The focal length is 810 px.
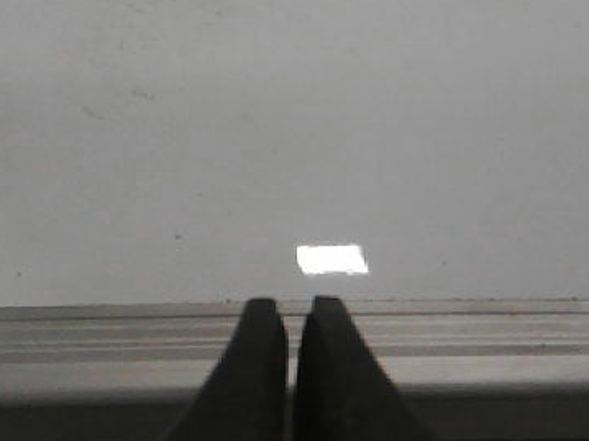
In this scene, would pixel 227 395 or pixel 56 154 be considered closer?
pixel 227 395

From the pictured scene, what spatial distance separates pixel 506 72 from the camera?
0.195 meters

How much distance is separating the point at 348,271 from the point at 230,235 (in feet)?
0.097

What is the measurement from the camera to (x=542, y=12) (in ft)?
0.638

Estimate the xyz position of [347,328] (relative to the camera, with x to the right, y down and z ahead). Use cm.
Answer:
(0.7, 1.3, 10.4)

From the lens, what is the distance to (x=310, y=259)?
7.74 inches

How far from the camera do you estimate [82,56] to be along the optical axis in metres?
0.193

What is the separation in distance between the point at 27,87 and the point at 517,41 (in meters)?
0.120

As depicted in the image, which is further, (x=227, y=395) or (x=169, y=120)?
(x=169, y=120)

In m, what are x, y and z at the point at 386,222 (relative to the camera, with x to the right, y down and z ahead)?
(0.022, 0.000, 0.197)

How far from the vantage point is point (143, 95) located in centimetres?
19.4

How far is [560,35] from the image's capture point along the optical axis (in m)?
0.195

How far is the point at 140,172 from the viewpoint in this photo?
195 millimetres

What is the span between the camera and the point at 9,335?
7.59 inches

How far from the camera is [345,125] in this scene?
19.5 centimetres

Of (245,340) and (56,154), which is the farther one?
(56,154)

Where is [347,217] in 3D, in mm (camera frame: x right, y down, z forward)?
(13, -1, 197)

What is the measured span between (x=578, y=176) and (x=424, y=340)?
0.179ft

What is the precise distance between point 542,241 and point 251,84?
0.262 feet

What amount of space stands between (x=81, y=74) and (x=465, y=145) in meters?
0.095
